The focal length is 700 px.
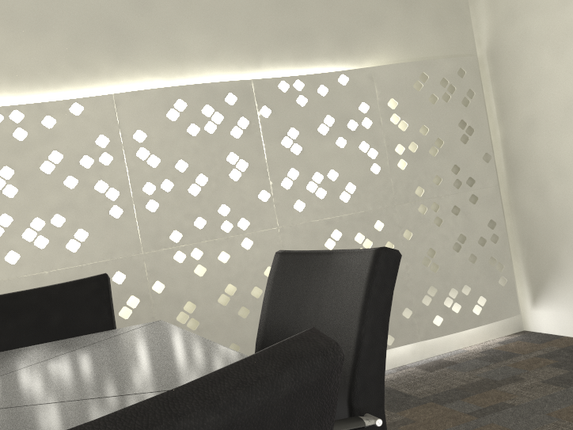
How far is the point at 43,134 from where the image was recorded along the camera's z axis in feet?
8.99

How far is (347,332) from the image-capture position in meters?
0.98

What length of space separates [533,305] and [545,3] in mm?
1437

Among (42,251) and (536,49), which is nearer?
(42,251)

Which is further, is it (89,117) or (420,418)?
(89,117)

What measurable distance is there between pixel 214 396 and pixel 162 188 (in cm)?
266

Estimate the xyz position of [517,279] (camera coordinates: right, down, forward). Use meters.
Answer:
(1.18, 0.33, 3.57)

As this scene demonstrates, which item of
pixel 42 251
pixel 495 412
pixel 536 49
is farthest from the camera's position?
pixel 536 49

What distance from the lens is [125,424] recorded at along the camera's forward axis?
0.32m

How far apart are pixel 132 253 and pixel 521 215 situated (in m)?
1.90

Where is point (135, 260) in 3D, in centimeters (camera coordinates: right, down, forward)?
(-61, 18, 282)

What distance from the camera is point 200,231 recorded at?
2.95 meters

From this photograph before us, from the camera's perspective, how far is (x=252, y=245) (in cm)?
302

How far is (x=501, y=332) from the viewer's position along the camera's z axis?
3.53 m

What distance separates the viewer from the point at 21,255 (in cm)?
266

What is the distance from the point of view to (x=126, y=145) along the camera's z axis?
2838 mm

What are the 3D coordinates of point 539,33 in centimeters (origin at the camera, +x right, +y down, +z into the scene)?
(113, -81, 316)

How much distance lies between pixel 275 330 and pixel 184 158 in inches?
69.9

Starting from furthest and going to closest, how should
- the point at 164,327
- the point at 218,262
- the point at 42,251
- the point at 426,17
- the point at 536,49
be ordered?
1. the point at 426,17
2. the point at 536,49
3. the point at 218,262
4. the point at 42,251
5. the point at 164,327

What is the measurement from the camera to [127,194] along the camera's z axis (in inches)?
111

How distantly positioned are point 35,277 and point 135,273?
0.38 metres

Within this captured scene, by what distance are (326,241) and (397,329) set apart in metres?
0.53

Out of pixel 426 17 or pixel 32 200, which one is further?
pixel 426 17
